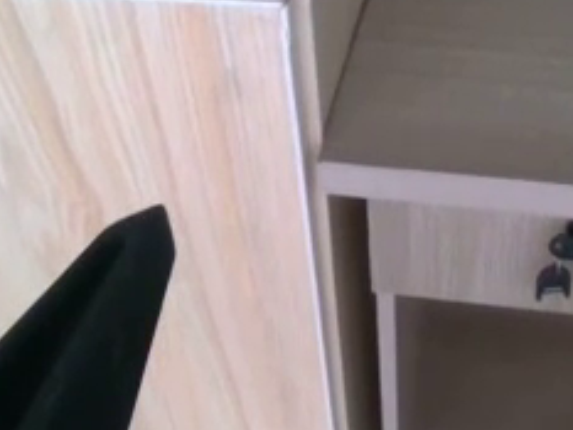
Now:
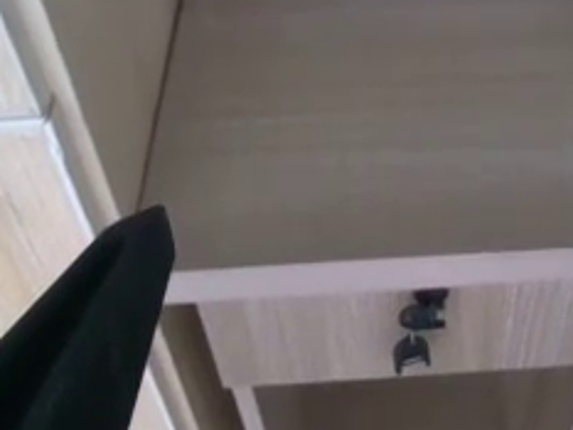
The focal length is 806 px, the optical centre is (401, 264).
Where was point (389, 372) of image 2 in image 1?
[528, 301]
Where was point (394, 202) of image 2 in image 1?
[561, 137]
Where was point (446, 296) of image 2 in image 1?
out of view
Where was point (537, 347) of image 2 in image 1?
out of view
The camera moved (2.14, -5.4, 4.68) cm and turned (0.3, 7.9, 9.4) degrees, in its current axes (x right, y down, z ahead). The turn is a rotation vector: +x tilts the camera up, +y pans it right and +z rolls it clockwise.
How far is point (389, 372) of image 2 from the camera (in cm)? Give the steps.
In image 1: (528, 301)
Lens distortion: small
Without the rotation = (528, 301) rotated by (-0.3, -7.9, -9.4) degrees = (421, 293)
Disparity in y = 293 - 372 = -79 px
Pixels from centre = 293 - 264 = 29 px
Depth = (focal length * move down - pixels from centre * move ahead) / disparity = (806 * (-5.4) - 29 * 4.68) / (-79) = (-4352.4 - 135.72) / (-79) = -4488.12 / (-79) = 56.8 cm
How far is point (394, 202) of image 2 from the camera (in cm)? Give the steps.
In image 1: (561, 137)
Lens distortion: small
Without the rotation = (561, 137) rotated by (-0.3, -7.9, -9.4) degrees = (426, 128)
Disparity in y = 128 - 202 = -74 px
Pixels from centre = 128 - 264 = -136 px
Depth = (focal length * move down - pixels from centre * move ahead) / disparity = (806 * (-5.4) - (-136) * 4.68) / (-74) = (-4352.4 - (-636.48)) / (-74) = -3715.92 / (-74) = 50.2 cm
